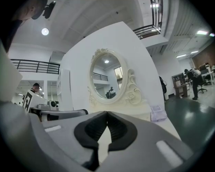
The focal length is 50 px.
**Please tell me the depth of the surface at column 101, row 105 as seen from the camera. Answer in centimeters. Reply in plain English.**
The surface at column 101, row 105 sits 60.5 cm from the camera.

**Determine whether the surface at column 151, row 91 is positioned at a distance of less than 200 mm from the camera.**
no

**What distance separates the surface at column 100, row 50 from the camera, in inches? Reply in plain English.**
The estimated depth of the surface at column 100, row 50 from the camera is 23.6 in.

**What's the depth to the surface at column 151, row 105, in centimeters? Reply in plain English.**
The distance from the camera to the surface at column 151, row 105 is 34.0 cm.

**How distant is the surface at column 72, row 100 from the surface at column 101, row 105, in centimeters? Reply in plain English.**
Taking depth into account, the surface at column 101, row 105 and the surface at column 72, row 100 are 97.8 cm apart.

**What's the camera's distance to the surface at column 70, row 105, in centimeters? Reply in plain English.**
From where the picture was taken, the surface at column 70, row 105 is about 109.8 cm away.

